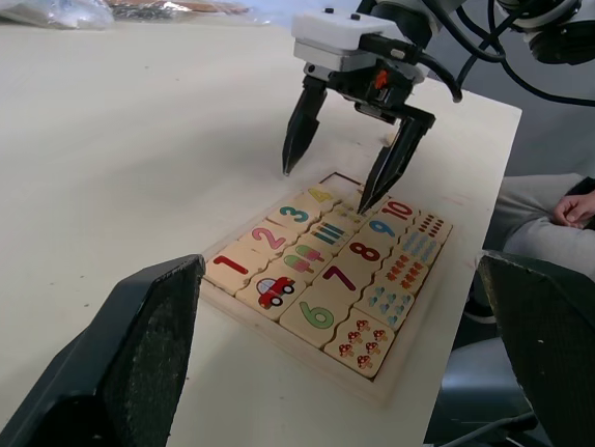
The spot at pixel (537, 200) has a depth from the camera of 109.3 cm.
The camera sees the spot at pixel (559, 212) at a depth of 101.3 cm.
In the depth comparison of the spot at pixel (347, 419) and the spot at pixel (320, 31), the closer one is the spot at pixel (347, 419).
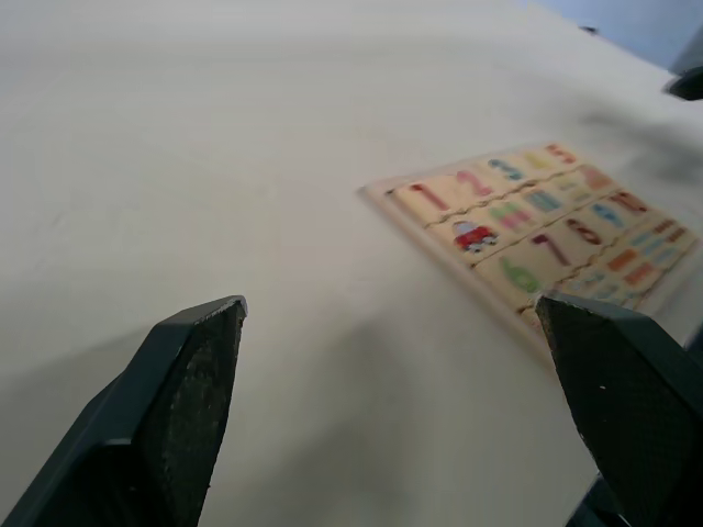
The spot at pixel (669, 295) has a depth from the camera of 22.4 cm.
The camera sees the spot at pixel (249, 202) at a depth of 18.2 cm.
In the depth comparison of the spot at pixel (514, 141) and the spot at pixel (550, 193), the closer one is the spot at pixel (550, 193).
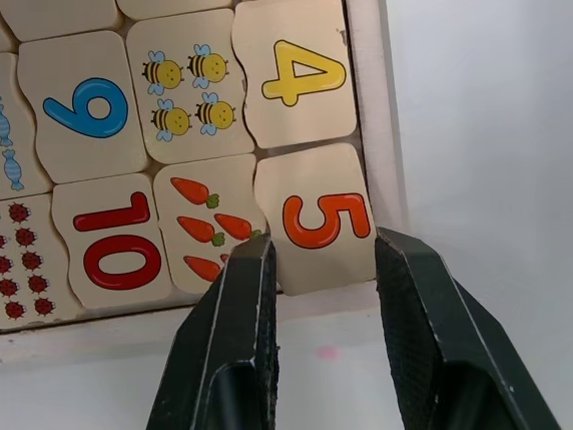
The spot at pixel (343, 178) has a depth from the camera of 10.1 cm.
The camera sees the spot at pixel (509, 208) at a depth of 10.9 cm.
